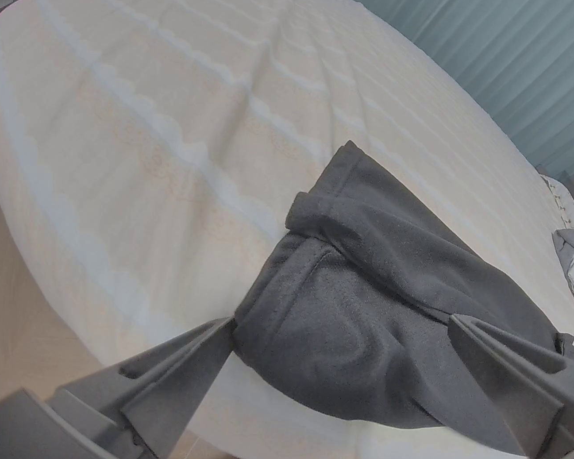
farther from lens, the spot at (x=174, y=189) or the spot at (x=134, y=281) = spot at (x=174, y=189)
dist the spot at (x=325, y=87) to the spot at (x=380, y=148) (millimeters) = 86
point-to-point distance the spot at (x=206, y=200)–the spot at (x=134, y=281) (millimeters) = 53
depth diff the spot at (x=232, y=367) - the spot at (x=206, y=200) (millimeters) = -30
